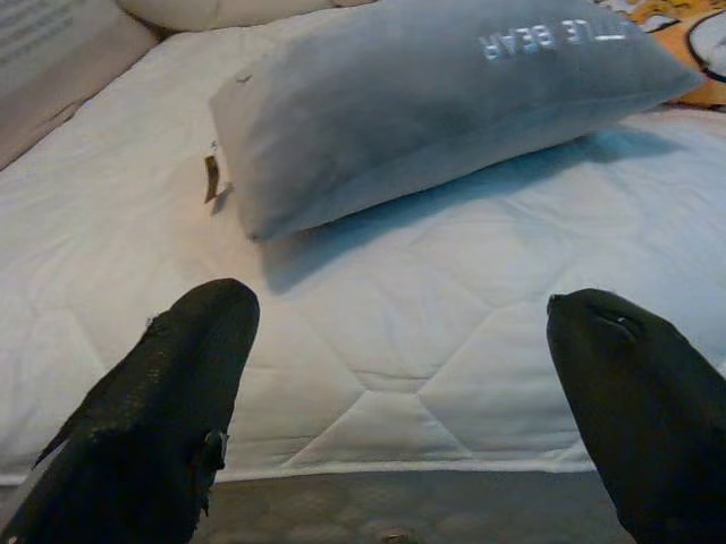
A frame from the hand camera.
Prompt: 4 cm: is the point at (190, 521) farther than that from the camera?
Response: yes

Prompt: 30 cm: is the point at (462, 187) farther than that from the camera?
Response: yes

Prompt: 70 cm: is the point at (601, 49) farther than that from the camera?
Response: no

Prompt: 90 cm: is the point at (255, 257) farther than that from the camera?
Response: no

